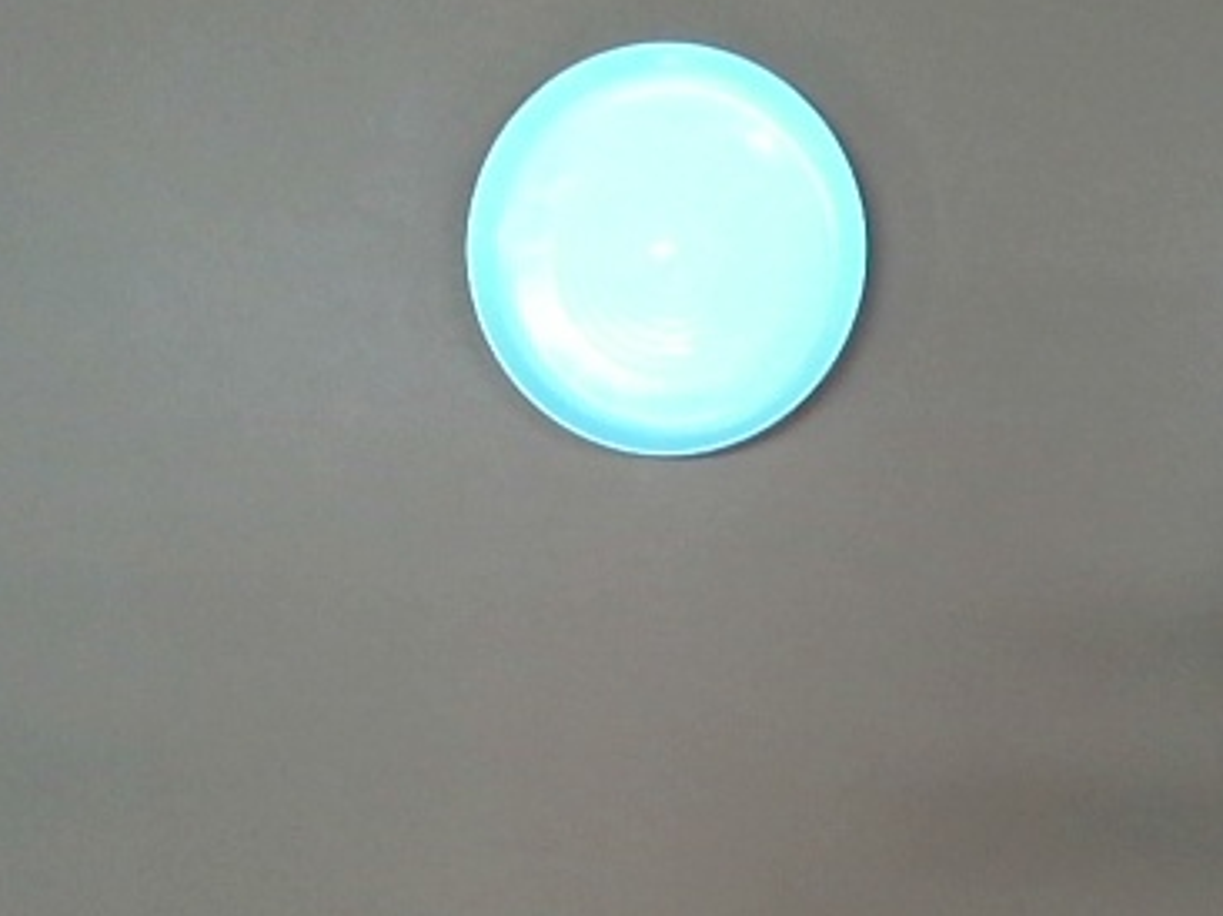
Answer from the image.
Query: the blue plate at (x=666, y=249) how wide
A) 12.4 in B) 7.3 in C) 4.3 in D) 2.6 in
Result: B) 7.3 in
